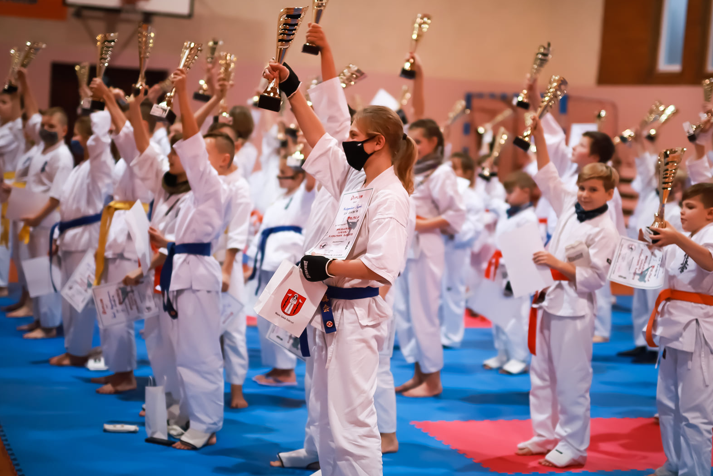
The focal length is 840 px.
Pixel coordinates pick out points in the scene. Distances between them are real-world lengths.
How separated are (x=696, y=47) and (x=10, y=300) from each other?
9933mm

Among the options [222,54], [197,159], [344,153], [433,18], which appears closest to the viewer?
[344,153]

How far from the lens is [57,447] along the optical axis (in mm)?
4105

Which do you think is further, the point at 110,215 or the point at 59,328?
the point at 59,328

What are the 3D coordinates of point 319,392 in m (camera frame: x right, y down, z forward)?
(-0.15, 0.60, 3.31)

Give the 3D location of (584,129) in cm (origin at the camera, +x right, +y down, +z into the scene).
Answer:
(240, -114, 884)

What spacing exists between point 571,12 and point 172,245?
12276 mm

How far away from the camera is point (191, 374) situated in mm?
4206

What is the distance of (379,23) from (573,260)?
11.1 m

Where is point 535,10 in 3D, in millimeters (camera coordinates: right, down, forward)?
(3317, -4194, 15509)

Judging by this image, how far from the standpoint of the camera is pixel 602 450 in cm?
458

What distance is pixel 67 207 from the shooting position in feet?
18.9

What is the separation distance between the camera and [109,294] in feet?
15.2

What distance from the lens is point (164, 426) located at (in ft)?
14.0

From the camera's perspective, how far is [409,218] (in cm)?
327

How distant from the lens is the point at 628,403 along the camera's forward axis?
5666mm

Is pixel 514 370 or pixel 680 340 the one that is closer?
pixel 680 340

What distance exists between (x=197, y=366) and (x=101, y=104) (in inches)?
55.4

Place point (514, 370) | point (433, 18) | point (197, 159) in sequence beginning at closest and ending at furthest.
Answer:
1. point (197, 159)
2. point (514, 370)
3. point (433, 18)

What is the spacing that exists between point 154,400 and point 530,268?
2.01 m

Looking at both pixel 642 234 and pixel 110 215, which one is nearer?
pixel 642 234

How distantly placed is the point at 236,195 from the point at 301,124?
1.50 meters

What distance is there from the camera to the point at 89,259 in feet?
17.8
